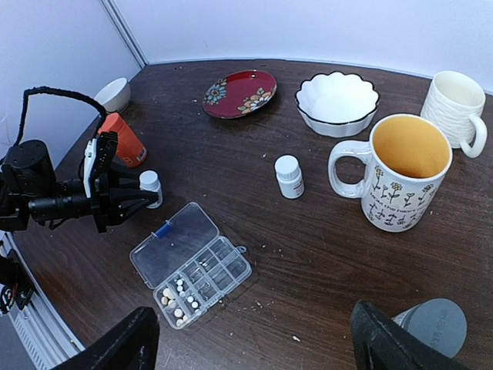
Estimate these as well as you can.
<question>Determine which of the cells at [223, 266] and the pill box at [173, 245] is closer to the gripper's fingertips and name it.</question>
<answer>the cells</answer>
<question>Identify which of the grey-capped bottle at [435, 325] and the pills at [175, 301] is closer to the gripper's fingertips.</question>
<answer>the grey-capped bottle</answer>
